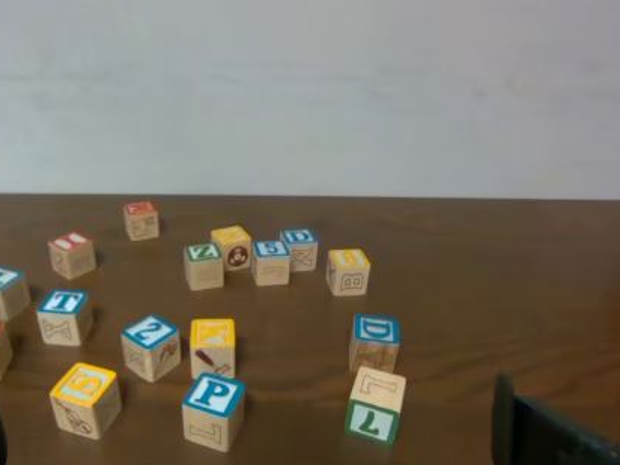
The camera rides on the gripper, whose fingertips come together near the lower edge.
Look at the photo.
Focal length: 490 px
**Question:** How much approach distance remains between the fingertips and the patterned cube at pixel (149, 337) (cm)?
**Answer:** 21.2 centimetres

**Question:** The yellow-faced cube at pixel (346, 270): how far in front of the fingers, along the direction the hand points (cm)?
**Answer:** 31.7 centimetres

**Question:** How far is the yellow-faced cube at pixel (346, 270) displaced sideways from the gripper fingers (cm)?
**Answer:** right 8.8 centimetres

**Question:** By how much, and which way, is the patterned cube at pixel (149, 337) off to the side of the gripper (cm)?
**Answer:** left 6.6 centimetres

